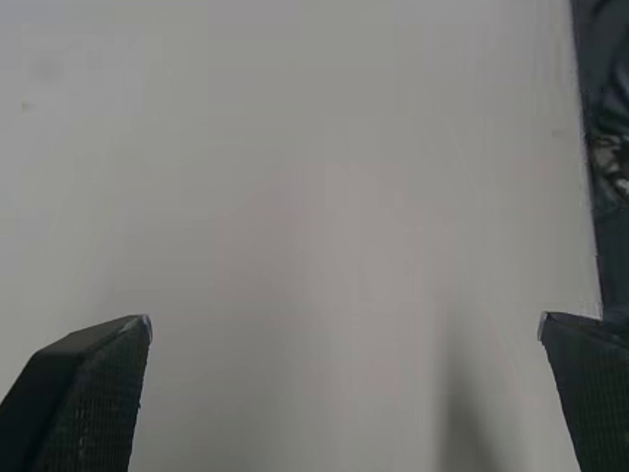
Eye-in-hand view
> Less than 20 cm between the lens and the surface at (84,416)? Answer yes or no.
yes
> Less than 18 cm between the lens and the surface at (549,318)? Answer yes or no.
yes
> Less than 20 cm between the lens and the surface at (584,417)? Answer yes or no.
yes
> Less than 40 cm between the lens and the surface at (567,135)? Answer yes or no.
yes
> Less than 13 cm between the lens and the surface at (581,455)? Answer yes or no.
yes
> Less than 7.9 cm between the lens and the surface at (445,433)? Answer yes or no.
no
